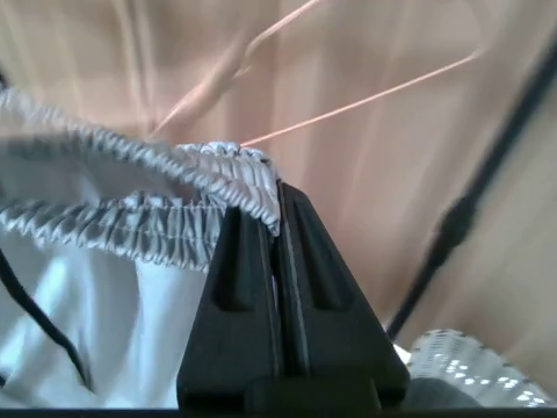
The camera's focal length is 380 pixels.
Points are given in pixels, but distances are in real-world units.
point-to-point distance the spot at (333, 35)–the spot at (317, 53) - 3.8 centimeters
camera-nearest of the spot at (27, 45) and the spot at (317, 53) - the spot at (317, 53)
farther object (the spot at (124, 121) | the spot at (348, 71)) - the spot at (124, 121)
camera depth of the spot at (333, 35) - 59.2 centimeters
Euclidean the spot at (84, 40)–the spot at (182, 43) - 21.4 centimeters
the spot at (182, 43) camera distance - 65.4 centimeters
